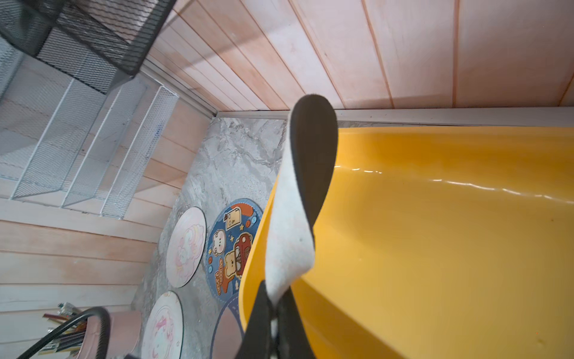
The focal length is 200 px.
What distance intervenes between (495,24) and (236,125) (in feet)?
1.621

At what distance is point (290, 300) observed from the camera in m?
0.079

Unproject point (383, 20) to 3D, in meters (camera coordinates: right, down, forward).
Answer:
(0.112, -0.153, 0.210)

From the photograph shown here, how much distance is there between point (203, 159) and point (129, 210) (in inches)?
9.81

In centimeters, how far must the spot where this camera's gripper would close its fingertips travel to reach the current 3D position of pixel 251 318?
2.6

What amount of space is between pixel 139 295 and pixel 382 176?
751mm

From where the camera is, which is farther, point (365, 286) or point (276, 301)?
point (365, 286)

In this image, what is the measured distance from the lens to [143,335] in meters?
0.520

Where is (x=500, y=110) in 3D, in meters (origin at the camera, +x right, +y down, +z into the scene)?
(0.239, -0.066, 0.214)

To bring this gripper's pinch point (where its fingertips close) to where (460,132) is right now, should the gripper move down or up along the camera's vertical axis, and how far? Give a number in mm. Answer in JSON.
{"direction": "up", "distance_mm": 84}

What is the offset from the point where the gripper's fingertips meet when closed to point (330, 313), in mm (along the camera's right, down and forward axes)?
(65, 106, 151)

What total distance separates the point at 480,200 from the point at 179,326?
552 mm

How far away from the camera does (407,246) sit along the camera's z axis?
219mm

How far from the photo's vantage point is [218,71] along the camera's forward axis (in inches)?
17.26

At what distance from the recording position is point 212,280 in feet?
1.360

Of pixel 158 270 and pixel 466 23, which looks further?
pixel 158 270

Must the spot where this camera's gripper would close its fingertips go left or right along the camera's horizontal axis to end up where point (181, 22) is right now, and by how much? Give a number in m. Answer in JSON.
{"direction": "left", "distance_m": 0.171}

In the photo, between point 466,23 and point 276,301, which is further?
point 466,23

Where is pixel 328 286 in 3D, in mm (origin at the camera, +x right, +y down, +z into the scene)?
(66, 133, 261)

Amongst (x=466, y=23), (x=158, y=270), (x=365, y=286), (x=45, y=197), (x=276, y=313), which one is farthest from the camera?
(x=158, y=270)

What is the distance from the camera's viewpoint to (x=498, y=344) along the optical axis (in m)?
0.159

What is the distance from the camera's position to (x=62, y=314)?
445mm

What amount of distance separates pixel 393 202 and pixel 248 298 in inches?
8.41

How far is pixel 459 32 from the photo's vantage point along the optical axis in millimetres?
190

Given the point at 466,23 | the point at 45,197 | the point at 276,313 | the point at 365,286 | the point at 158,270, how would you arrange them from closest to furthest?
the point at 276,313, the point at 466,23, the point at 365,286, the point at 45,197, the point at 158,270

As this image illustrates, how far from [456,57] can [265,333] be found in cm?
28.9

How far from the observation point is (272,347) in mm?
64
